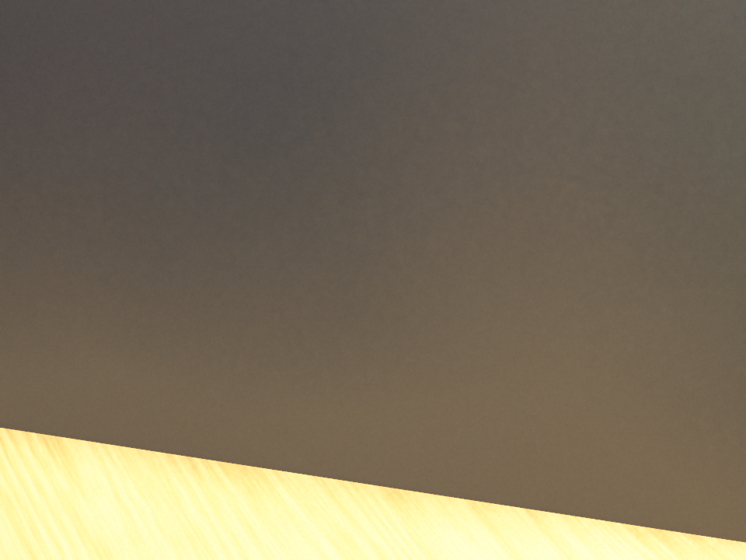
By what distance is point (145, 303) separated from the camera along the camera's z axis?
0.323 meters

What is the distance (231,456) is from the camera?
14.00 inches

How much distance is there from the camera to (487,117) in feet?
0.867

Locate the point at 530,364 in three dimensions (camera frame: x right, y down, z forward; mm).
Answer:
(45, 24, 307)

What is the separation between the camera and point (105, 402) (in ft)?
1.157

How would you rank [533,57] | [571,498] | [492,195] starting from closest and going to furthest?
[533,57]
[492,195]
[571,498]

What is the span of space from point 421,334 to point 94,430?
0.125 metres

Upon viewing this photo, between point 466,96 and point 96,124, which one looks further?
point 96,124

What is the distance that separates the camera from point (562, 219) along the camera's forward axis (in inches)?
10.90

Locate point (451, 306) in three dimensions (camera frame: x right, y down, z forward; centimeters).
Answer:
(2.2, 0.7, 30.0)

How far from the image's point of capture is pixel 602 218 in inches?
10.79

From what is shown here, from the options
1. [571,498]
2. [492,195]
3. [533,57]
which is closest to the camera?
[533,57]

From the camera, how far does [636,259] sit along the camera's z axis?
279 mm

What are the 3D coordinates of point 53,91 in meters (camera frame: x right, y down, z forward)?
(-0.085, -0.050, 0.286)

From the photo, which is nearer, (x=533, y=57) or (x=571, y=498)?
(x=533, y=57)

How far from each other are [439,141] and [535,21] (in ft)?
0.129

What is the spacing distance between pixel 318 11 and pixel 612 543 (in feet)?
0.602

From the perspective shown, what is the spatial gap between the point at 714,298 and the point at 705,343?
0.015 metres

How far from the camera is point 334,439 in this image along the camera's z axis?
1.119 feet

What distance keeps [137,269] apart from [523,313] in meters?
0.112

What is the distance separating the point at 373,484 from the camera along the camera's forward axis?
0.349m

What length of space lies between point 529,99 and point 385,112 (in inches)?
1.42
